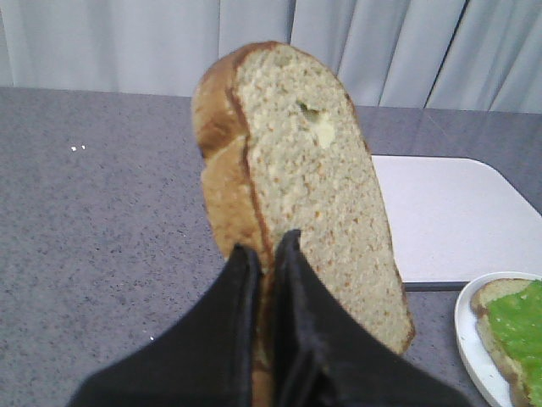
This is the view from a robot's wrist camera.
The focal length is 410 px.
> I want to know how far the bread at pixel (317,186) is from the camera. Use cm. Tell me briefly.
Around 13.9 cm.
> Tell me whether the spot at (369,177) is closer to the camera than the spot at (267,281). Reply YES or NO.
NO.
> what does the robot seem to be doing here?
making a sandwich
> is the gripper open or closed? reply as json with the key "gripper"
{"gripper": "closed"}
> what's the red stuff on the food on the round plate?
it's green, not red
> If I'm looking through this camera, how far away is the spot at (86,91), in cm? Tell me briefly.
67.2 cm from the camera.
